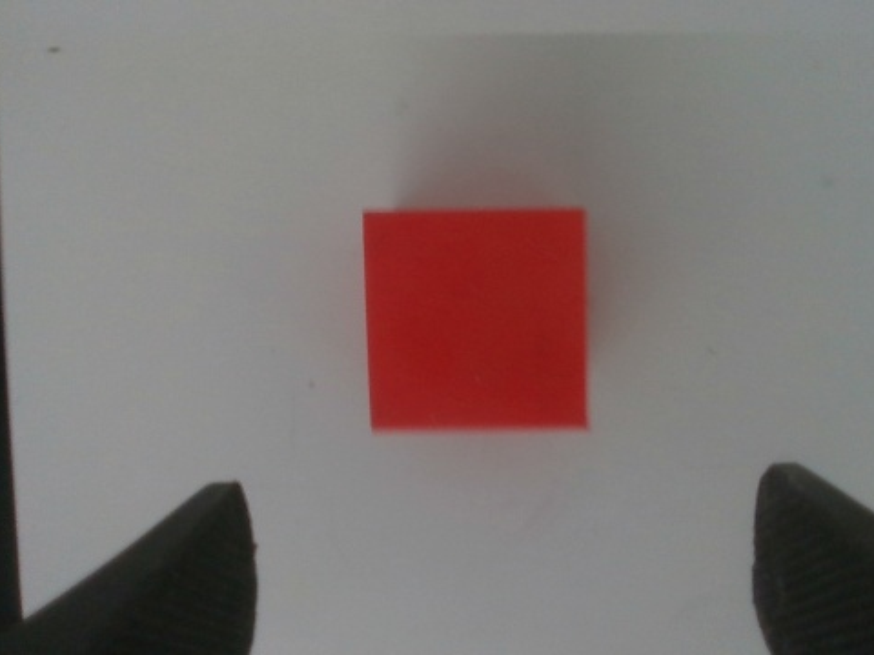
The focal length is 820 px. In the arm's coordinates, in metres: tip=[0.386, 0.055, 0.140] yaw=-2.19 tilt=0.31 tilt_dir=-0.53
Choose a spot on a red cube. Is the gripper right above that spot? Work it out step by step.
Red cube: pixel (477, 319)
Where the gripper would land: (518, 442)
Offset right in the image ~ -0.007 m
Offset up in the image ~ 0.027 m
Image right, in the arm's axes = (cos(yaw), sin(yaw)) = (cos(-2.19), sin(-2.19)) = (-0.580, -0.814)
Image up, in the arm's axes = (-sin(yaw), cos(yaw)) = (0.814, -0.580)
Move = offset right * image right + offset up * image up = -0.007 * (-0.580, -0.814) + 0.027 * (0.814, -0.580) = (0.026, -0.010) m
Goal = tip + move = (0.386, 0.055) + (0.026, -0.010) = (0.412, 0.045) m
Length of the move = sqrt(0.026**2 + (-0.010)**2) = 0.028 m
Lined up (within 0.02 m)? 0.028 >= 0.02, so no
